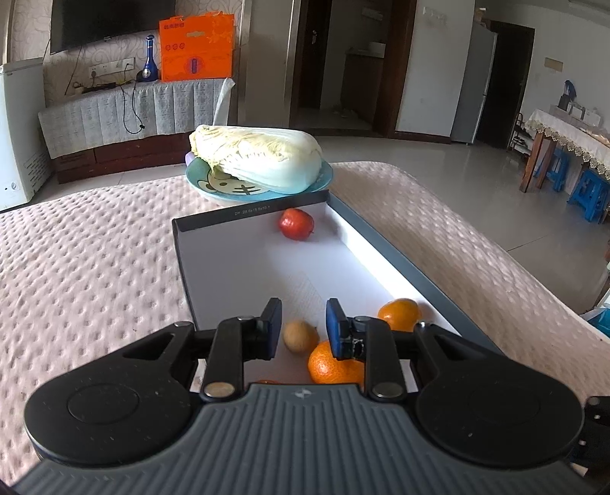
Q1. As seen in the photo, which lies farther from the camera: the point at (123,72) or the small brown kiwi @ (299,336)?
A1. The point at (123,72) is further.

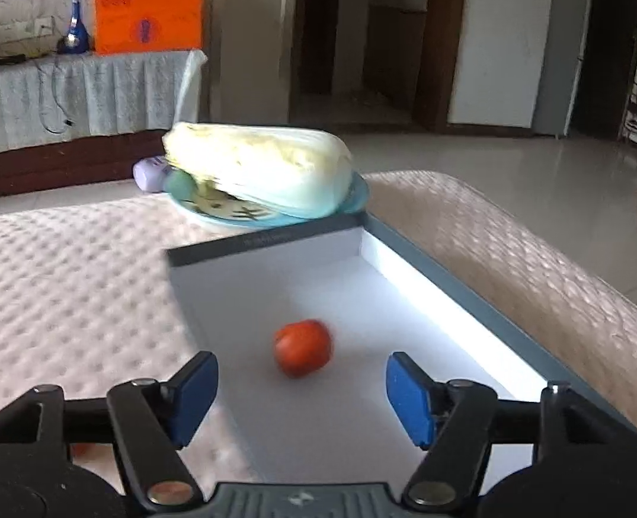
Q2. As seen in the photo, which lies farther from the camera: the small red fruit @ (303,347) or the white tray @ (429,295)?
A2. The white tray is further.

